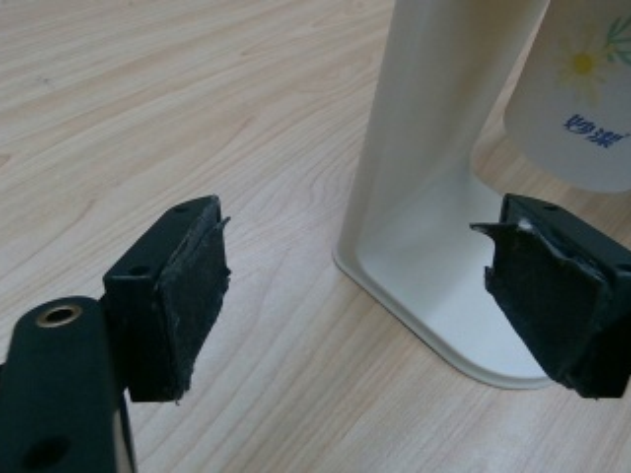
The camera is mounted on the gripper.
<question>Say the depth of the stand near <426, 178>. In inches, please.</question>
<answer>8.4 inches.</answer>
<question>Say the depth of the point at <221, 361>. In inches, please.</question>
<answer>7.7 inches.</answer>
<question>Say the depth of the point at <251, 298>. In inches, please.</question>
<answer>8.4 inches.</answer>
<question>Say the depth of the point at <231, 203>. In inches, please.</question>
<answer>9.7 inches.</answer>
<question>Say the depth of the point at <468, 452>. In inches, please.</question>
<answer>7.1 inches.</answer>
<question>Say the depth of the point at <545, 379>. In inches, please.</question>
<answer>7.6 inches.</answer>
